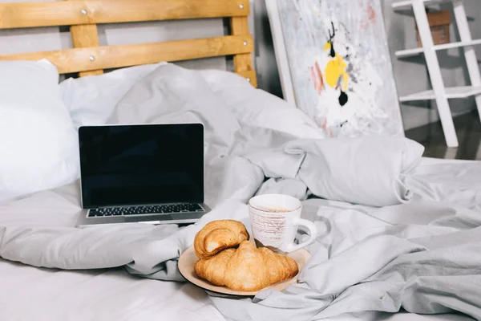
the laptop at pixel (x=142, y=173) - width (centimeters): 28.3
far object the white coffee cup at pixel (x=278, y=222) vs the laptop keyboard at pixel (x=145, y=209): laptop keyboard
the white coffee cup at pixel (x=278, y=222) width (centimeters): 11.1
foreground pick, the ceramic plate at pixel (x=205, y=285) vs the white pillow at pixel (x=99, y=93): ceramic plate
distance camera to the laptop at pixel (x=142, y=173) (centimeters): 185.9
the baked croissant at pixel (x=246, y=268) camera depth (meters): 1.380
